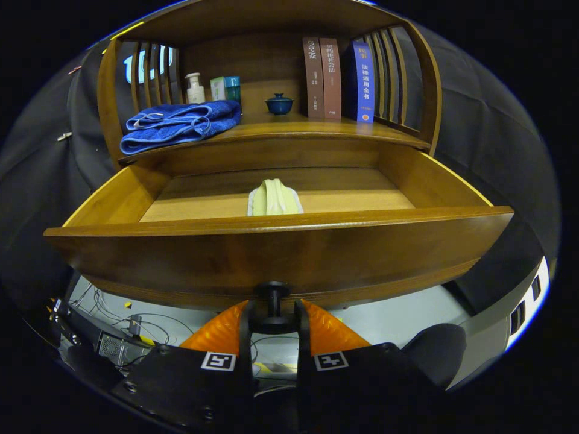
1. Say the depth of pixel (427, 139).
10.8 inches.
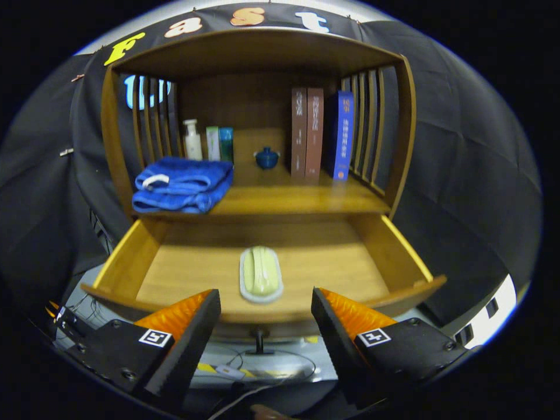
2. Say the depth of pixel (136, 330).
2.2 inches.
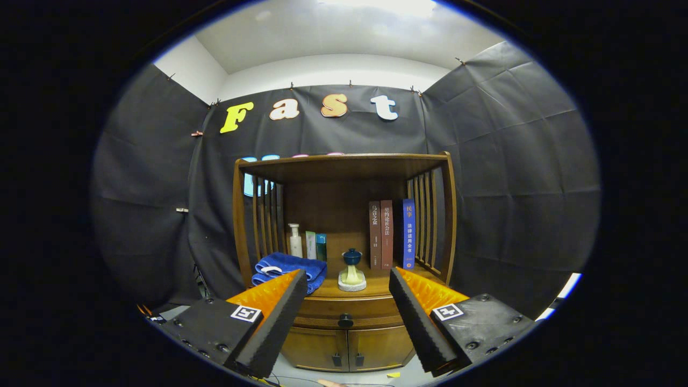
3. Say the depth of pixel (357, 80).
49.9 inches.
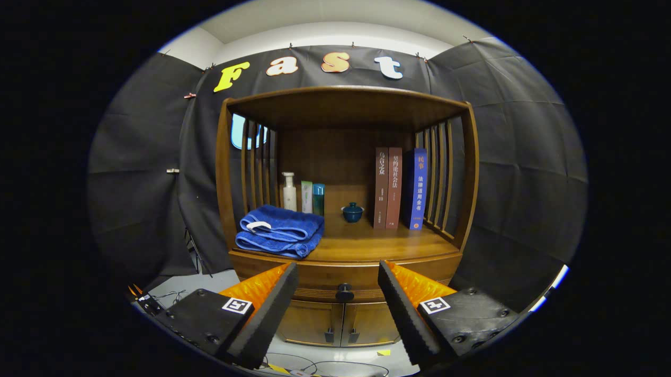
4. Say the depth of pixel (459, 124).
30.6 inches.
